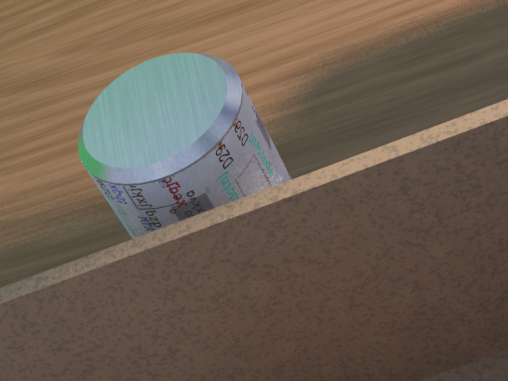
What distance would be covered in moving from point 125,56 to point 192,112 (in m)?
0.257

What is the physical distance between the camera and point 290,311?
463mm

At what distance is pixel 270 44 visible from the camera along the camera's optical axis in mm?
676

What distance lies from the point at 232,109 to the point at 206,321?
0.076 meters

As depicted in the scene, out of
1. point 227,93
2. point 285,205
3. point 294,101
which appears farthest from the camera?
point 294,101

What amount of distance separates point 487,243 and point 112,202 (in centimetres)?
13.7

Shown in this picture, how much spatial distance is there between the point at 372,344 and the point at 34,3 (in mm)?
389

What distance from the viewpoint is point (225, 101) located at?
46.4 centimetres

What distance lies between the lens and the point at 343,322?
471mm

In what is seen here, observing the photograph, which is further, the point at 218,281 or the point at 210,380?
the point at 210,380

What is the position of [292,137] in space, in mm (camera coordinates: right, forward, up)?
(18, 622, 25)

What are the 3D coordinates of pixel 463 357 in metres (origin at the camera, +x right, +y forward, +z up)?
(0.080, 0.495, -0.064)

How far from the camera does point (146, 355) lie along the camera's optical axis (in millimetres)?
468

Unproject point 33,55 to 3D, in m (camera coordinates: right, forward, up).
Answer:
(-0.127, 0.748, 0.078)

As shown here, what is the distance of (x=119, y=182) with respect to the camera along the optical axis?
46.1cm

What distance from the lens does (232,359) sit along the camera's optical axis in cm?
47.7

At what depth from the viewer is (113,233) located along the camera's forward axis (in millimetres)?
623

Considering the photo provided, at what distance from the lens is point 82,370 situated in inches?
18.48

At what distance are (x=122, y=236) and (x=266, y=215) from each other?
0.668ft

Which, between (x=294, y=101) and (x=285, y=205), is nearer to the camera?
(x=285, y=205)

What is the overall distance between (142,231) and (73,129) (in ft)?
0.715

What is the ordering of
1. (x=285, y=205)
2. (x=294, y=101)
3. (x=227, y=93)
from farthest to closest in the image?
(x=294, y=101)
(x=227, y=93)
(x=285, y=205)
